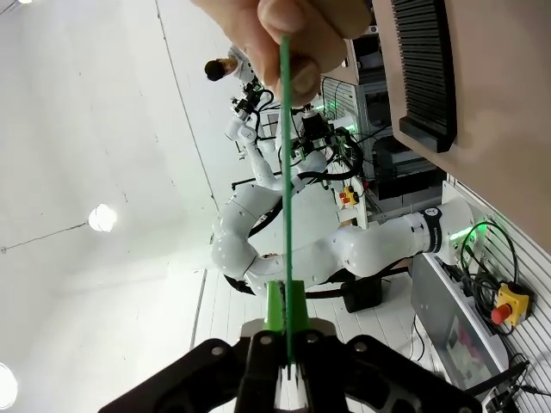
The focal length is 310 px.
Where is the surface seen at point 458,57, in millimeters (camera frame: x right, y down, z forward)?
(322, -277, 433)

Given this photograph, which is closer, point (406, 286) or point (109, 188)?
point (406, 286)

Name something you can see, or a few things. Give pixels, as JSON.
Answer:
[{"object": "PCB", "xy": [286, 155]}]

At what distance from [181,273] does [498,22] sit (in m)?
4.464

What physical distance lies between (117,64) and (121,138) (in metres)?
1.264

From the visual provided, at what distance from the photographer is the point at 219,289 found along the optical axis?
385.1 centimetres

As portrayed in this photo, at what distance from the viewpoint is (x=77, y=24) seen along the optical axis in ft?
11.676

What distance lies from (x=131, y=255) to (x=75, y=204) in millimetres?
1583

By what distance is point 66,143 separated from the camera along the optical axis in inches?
175.42

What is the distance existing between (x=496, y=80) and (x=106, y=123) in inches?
212.25

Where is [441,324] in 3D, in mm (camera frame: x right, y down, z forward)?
(582, 394, 941)

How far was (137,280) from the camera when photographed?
4274mm

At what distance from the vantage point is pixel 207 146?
5.104 meters

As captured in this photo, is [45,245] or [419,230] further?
[45,245]

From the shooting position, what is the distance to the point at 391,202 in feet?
7.878

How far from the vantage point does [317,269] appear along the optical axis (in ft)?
2.591

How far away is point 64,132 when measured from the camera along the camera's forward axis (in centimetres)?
435.6

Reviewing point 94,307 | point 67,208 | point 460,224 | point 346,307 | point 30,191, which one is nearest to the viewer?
point 460,224
